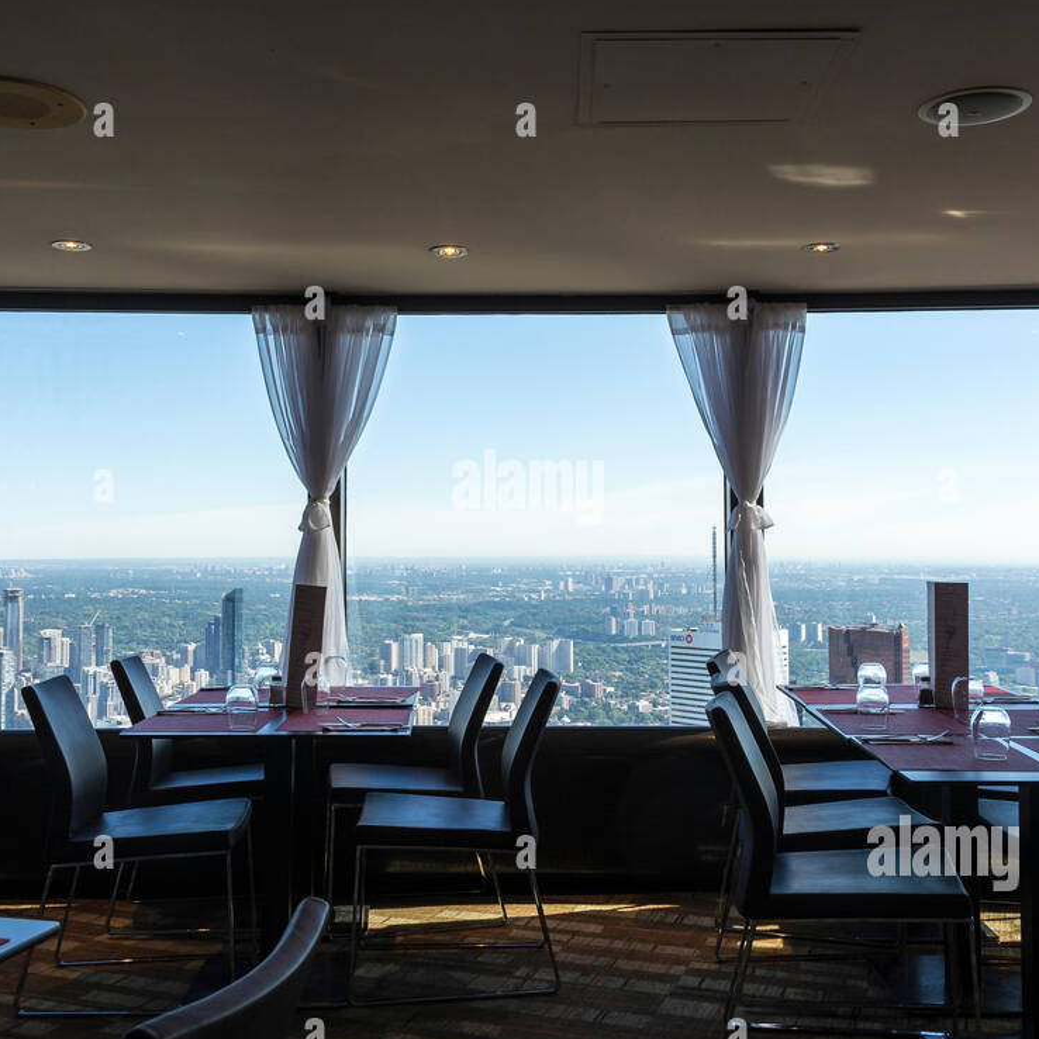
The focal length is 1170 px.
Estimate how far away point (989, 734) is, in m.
3.48
